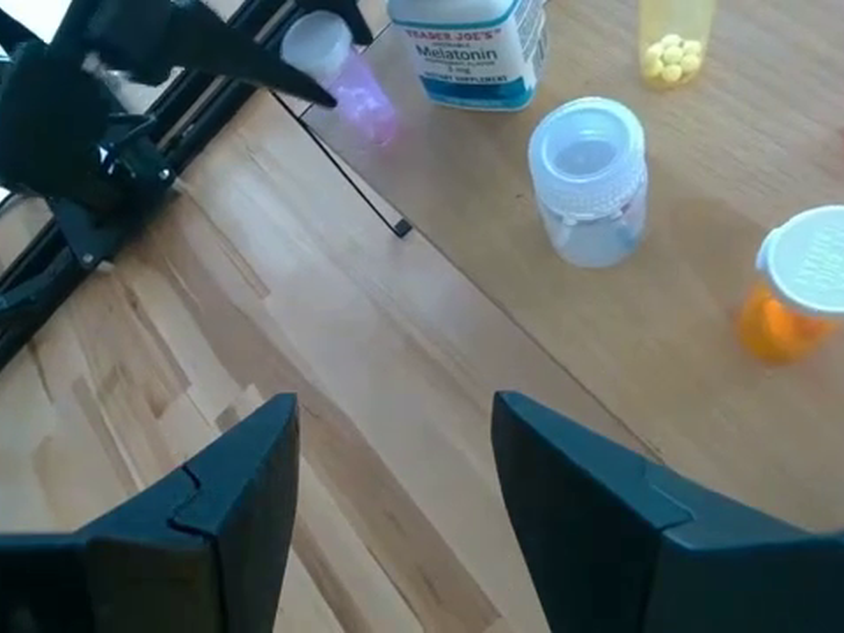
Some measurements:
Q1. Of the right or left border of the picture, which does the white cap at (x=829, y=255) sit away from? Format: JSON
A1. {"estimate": "left"}

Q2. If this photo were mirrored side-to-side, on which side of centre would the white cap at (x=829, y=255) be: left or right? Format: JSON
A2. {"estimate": "left"}

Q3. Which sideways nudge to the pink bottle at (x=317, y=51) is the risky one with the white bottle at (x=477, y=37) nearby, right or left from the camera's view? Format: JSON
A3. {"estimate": "right"}

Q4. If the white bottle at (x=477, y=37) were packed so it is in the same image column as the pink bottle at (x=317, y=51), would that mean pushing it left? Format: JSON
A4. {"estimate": "yes"}

